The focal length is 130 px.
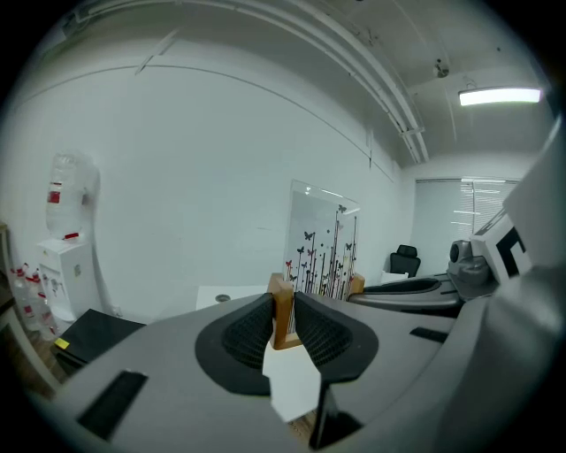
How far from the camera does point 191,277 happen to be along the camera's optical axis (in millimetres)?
699

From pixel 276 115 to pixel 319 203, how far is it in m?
1.10

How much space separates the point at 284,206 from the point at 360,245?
1.11 meters

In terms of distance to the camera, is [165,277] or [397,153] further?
[397,153]

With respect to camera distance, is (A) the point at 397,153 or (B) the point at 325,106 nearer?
(B) the point at 325,106

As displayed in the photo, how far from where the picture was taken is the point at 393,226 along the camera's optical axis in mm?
1939

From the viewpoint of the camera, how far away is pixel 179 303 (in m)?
0.66

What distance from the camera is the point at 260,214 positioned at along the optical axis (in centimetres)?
87.1

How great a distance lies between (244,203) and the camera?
2.675ft

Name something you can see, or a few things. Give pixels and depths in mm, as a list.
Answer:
- pane (320, 241): 117 mm

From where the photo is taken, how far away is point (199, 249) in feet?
2.34

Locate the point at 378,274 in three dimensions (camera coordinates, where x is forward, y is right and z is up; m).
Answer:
(1.852, 1.572, -0.779)

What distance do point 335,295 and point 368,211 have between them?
1.70 metres

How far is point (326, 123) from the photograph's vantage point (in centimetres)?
106.3

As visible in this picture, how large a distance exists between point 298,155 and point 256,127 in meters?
0.37

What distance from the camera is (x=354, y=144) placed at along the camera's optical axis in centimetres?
127.4

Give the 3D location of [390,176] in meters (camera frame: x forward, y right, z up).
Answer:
(1.768, 1.760, 0.835)
